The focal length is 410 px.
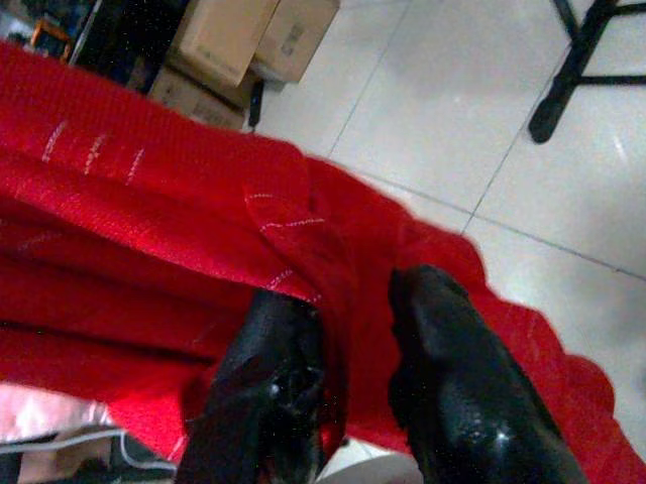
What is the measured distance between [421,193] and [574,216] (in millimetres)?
304

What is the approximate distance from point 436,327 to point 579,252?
704mm

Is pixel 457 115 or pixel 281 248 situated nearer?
pixel 281 248

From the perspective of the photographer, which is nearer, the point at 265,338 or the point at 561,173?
the point at 265,338

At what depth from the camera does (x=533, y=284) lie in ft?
2.252

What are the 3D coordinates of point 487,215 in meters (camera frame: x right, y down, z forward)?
(0.315, -0.043, 0.780)

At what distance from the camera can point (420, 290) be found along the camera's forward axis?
0.074 metres

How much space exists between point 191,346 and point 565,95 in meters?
0.844

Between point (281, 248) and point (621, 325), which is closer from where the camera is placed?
point (281, 248)

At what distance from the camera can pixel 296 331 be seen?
0.208 feet

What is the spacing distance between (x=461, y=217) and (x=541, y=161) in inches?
6.81

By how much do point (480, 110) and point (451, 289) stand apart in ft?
2.854

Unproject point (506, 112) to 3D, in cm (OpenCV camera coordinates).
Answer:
(36.3, -25.0, 80.3)

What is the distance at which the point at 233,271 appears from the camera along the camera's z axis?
6.9 cm

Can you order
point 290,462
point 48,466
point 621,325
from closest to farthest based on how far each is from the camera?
1. point 290,462
2. point 621,325
3. point 48,466

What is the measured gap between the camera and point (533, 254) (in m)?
0.701

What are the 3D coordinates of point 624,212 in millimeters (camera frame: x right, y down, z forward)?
(462, -39, 620)

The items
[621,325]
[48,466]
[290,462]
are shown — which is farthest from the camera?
[48,466]

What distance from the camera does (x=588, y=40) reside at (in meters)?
0.723

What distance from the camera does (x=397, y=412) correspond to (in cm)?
7.2

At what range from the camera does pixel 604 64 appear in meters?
0.693

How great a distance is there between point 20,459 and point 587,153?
3.872 feet

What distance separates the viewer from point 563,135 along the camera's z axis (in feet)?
2.342
